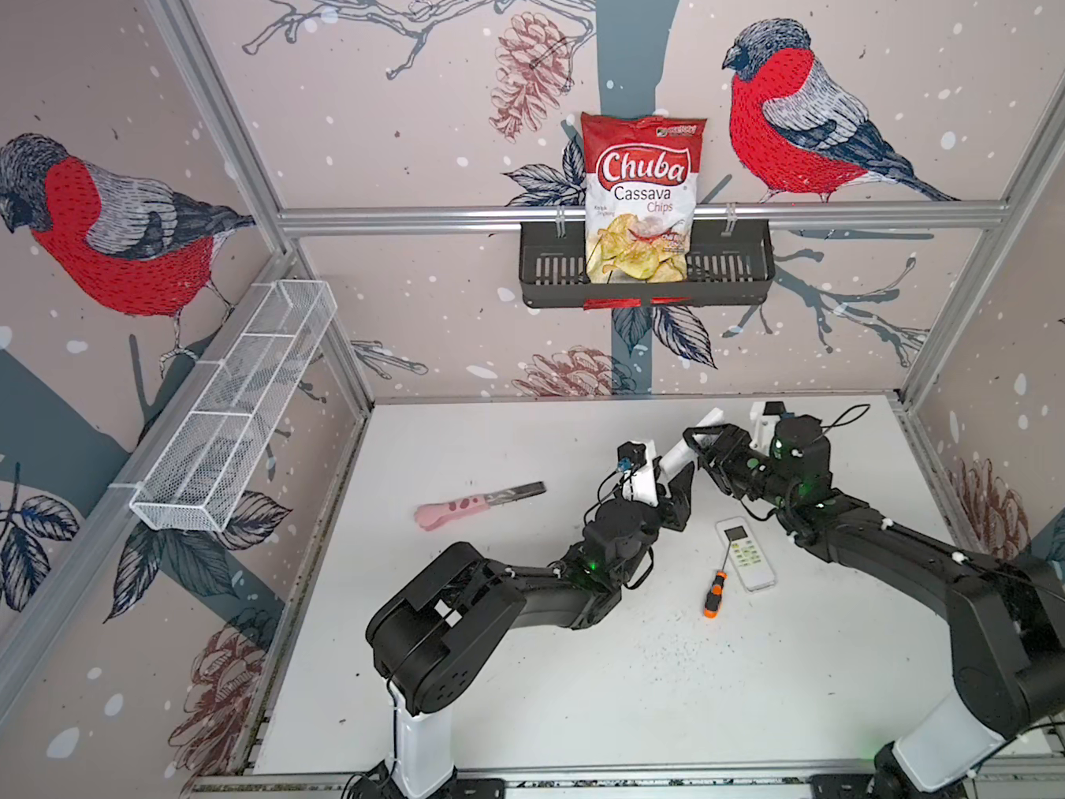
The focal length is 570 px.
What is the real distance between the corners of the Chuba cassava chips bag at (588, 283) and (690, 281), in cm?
16.4
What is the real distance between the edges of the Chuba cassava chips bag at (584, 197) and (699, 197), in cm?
17.4
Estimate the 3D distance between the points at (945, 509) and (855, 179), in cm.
61.5
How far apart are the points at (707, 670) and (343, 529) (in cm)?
68.4
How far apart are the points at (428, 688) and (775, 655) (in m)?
0.593
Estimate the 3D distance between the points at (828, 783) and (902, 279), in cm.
85.8
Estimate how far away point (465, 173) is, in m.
0.919
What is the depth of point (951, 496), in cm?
113.1
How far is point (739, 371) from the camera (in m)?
1.234
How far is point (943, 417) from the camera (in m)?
1.163
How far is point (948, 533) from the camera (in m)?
1.033
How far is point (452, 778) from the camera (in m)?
0.653
